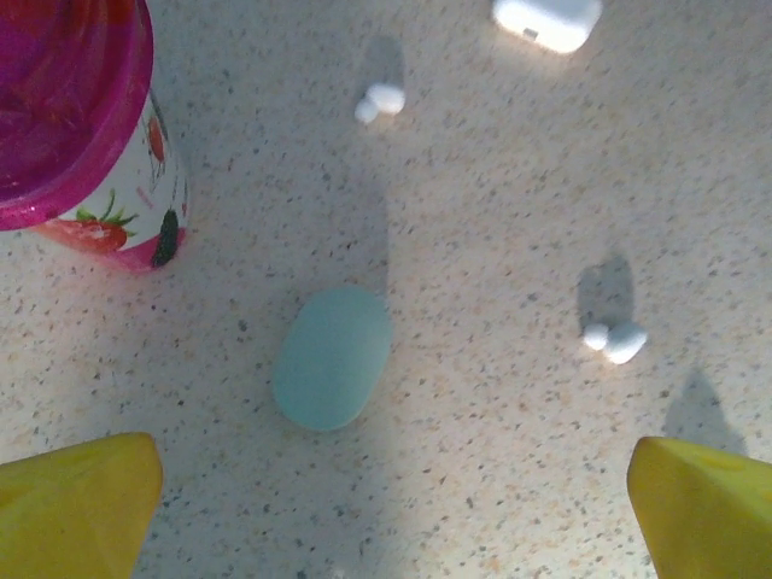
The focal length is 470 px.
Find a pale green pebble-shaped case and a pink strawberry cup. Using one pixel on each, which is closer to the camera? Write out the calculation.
Pale green pebble-shaped case: at (332, 355), depth ≈ 18.7 cm
Pink strawberry cup: at (85, 134), depth ≈ 12.5 cm
Depths: 12.5 < 18.7
Closer to the camera: pink strawberry cup
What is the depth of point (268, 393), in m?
0.205
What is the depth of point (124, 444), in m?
0.084
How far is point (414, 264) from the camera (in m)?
0.228
